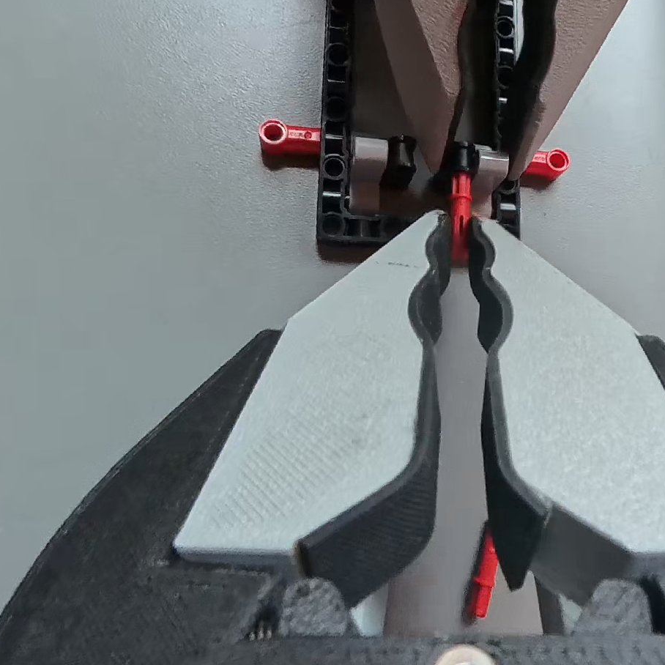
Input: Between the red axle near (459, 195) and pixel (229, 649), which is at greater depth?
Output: red axle near (459, 195)
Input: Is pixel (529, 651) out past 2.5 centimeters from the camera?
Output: yep
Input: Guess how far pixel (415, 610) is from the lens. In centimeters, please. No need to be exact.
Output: 16
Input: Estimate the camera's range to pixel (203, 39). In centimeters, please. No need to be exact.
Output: 17
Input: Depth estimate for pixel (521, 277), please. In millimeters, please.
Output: 104
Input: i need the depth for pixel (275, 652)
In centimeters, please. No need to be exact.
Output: 6
